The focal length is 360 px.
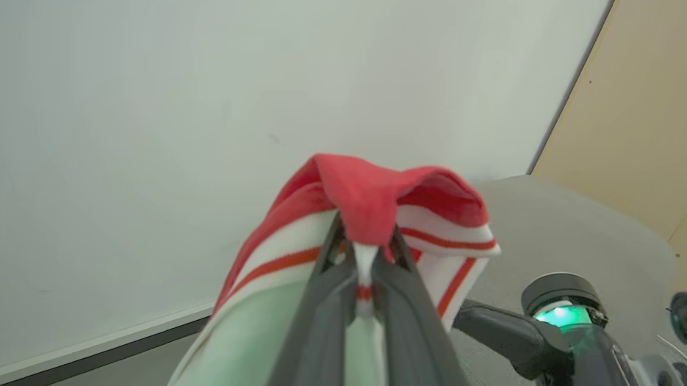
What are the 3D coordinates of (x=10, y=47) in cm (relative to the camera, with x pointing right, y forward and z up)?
(-36.8, 38.7, 16.1)

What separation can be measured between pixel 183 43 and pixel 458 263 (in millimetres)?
514

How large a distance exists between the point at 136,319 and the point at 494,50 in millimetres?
1098

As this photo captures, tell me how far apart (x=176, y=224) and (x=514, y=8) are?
3.374ft

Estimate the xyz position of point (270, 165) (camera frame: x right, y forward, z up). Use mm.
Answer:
(-139, 691, 53)

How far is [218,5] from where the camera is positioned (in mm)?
505

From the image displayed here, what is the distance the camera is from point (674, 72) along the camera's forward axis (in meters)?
1.263

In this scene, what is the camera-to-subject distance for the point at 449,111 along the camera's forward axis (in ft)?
3.272

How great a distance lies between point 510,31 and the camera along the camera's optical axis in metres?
1.017

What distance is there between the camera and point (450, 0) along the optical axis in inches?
31.44

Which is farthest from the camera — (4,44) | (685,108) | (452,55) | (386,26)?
(685,108)

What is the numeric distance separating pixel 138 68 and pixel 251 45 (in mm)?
169

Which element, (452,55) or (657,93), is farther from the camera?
(657,93)

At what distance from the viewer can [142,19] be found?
45.5 centimetres

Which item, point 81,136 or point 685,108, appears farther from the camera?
point 685,108

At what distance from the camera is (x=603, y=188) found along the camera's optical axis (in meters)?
1.466

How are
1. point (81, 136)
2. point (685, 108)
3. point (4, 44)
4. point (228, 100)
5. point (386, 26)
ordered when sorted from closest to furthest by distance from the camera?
point (4, 44)
point (81, 136)
point (228, 100)
point (386, 26)
point (685, 108)

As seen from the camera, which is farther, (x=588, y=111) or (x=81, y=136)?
(x=588, y=111)

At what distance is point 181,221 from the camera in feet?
2.052

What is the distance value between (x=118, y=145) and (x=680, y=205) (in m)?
1.807

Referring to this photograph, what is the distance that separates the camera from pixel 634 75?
1.342 m

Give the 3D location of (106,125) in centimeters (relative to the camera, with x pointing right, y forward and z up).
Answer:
(-31.9, 48.5, 9.1)

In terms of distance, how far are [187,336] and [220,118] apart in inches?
18.35
